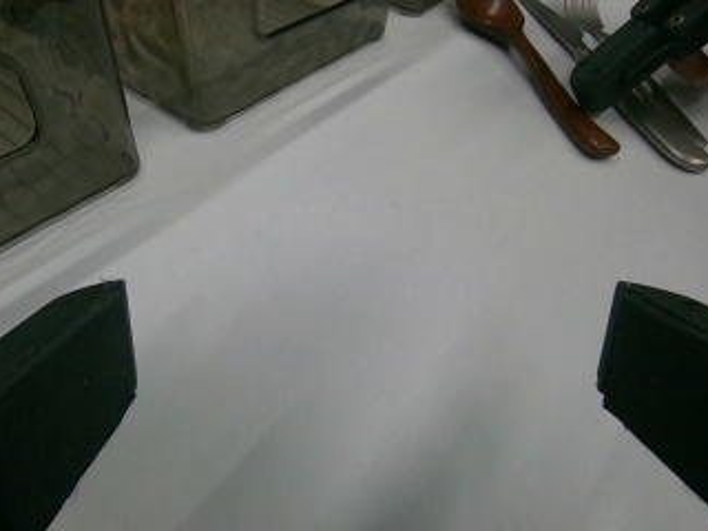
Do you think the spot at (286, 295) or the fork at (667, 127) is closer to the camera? the spot at (286, 295)
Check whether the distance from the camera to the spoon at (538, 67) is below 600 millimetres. yes
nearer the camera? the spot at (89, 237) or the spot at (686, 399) the spot at (686, 399)
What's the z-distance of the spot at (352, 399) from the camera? 143 millimetres
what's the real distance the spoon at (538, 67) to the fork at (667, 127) 72 millimetres
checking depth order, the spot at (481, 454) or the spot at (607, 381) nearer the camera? the spot at (607, 381)
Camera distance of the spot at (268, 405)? 138 millimetres
